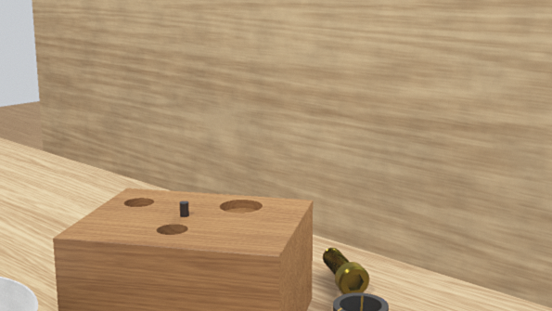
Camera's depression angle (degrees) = 14
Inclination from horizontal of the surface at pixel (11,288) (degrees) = 81
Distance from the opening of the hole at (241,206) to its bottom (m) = 0.007
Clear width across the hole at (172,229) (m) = 0.020
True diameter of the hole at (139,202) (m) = 0.022
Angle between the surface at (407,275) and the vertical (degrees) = 90
